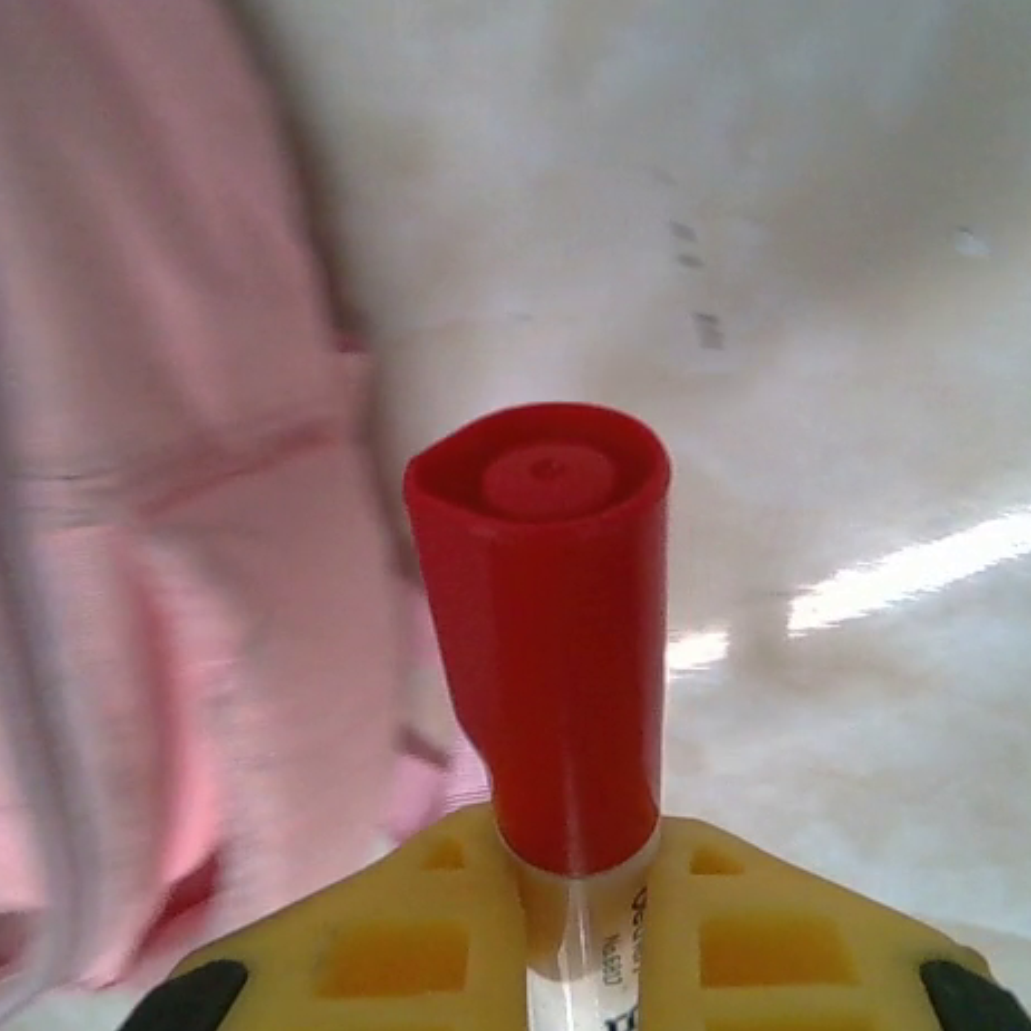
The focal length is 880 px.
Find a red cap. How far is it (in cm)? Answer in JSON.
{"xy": [534, 505], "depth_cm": 5.8}
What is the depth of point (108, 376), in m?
0.124
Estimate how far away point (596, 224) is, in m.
0.143
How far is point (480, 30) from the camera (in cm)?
13.5
